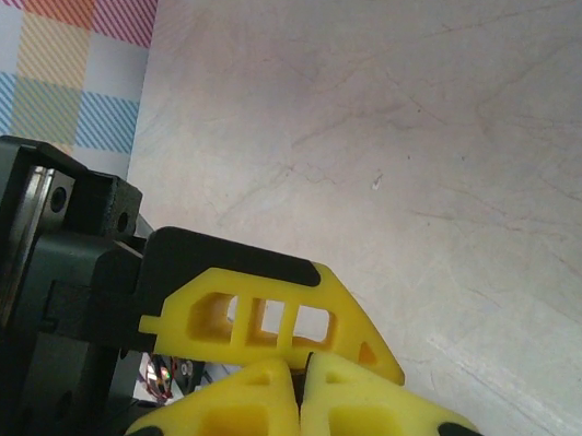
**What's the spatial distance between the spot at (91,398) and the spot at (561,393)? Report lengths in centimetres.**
Approximately 17.6cm.

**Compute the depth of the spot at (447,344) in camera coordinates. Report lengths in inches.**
Estimated at 8.5in.

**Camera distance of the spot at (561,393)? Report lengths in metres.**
Roughly 0.174m.

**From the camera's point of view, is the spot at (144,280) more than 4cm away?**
Yep

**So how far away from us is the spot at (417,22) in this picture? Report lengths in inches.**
The camera is 9.7in from the spot at (417,22).

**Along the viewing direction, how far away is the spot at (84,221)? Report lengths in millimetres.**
Maybe 112mm.

